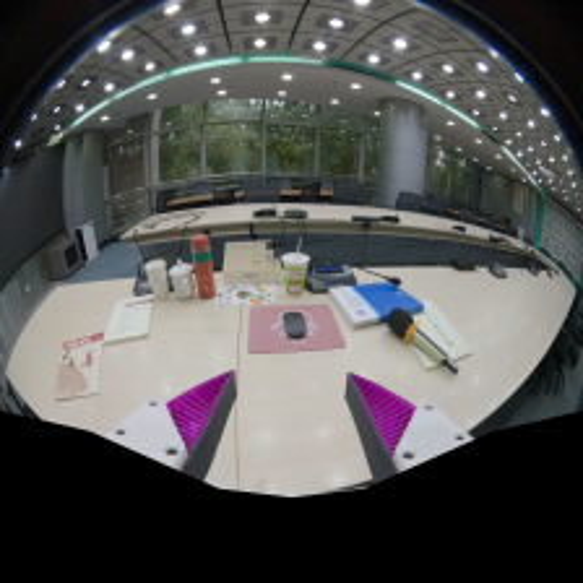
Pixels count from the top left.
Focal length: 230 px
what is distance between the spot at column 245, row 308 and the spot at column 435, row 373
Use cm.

60.6cm

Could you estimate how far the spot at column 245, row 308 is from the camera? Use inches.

28.8in

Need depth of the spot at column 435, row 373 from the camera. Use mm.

480mm

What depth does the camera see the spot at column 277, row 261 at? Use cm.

90.0cm

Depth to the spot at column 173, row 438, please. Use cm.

7.0cm

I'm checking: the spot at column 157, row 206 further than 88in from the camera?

Yes

